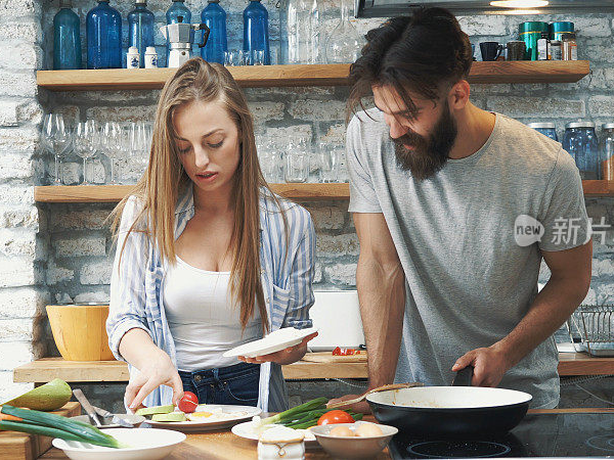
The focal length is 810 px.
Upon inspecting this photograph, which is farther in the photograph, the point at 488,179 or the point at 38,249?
the point at 38,249

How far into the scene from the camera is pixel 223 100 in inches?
77.7

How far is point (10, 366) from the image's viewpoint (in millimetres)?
3384

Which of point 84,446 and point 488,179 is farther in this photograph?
point 488,179

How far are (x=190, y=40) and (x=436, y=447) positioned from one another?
246 centimetres

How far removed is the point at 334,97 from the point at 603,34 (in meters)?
1.24

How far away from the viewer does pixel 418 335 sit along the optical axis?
2033mm

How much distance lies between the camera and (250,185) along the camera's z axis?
78.9 inches

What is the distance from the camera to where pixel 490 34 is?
11.9 ft

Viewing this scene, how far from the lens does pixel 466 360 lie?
5.59 ft

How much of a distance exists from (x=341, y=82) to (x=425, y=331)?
1685 mm

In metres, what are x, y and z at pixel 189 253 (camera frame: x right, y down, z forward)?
(-0.29, 0.06, 1.99)

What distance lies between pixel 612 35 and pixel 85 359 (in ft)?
8.75

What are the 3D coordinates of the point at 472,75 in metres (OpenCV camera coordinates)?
(0.69, -0.65, 3.38)

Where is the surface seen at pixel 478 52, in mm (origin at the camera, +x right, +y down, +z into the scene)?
(763, -790, 3584)

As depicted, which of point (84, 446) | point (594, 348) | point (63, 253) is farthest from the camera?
point (63, 253)

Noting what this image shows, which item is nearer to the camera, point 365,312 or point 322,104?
point 365,312

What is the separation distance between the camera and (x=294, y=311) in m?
2.00

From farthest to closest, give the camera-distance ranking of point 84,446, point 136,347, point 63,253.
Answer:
point 63,253 → point 136,347 → point 84,446

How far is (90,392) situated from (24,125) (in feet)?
3.91

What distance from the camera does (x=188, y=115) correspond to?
1943 mm

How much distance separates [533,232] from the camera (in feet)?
6.36

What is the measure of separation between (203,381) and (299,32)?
1967 mm
